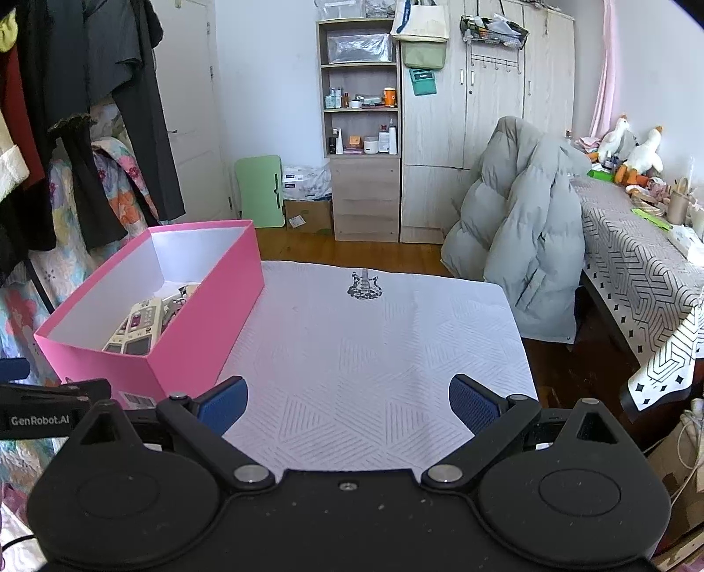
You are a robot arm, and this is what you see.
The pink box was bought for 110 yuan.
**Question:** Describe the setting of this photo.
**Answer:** It is a room in a home, with clothes hanging on the left and cabinets at the back.

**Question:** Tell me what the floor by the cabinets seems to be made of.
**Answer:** The floor seems to be made of wood.

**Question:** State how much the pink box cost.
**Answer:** The pink box cost 110 yuan.

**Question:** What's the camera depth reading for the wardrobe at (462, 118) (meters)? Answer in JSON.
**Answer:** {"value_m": 1.668}

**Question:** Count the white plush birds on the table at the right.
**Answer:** Two plush birds.

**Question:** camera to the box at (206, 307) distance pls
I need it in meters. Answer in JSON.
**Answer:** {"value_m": 0.340}

